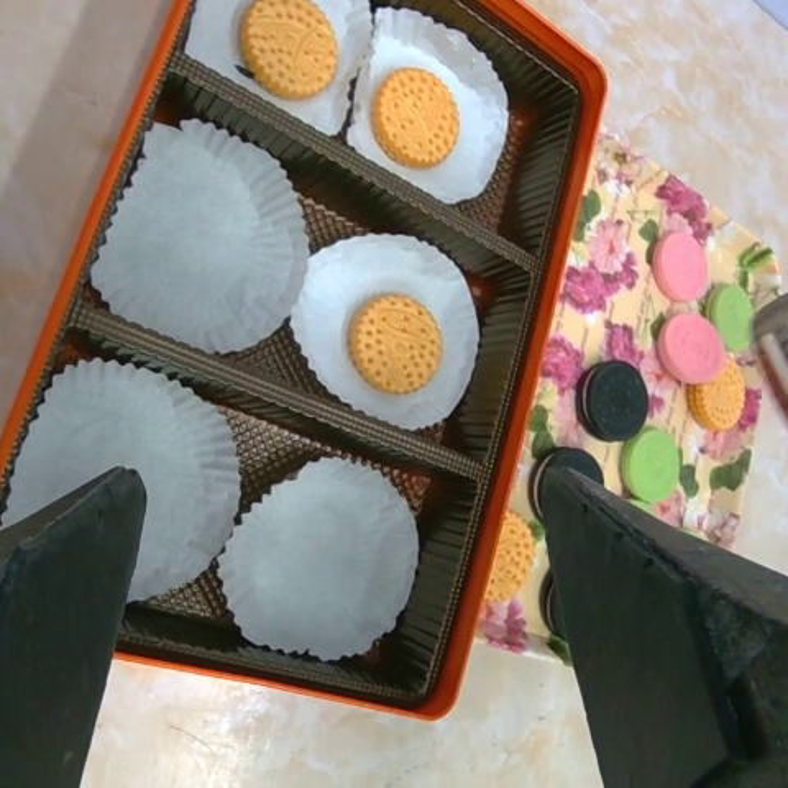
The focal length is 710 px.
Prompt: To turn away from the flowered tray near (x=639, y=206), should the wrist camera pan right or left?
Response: Left.

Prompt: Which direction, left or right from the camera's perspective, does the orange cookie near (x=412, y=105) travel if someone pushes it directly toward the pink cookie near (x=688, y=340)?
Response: Right.

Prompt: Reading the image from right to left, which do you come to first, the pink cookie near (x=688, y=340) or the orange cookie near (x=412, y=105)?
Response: The pink cookie.

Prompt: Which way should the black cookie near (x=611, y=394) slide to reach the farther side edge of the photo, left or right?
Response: Left.

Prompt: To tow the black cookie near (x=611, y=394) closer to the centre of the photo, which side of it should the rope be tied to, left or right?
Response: Left.

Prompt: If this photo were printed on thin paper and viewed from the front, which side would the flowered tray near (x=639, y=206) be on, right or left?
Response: Right.

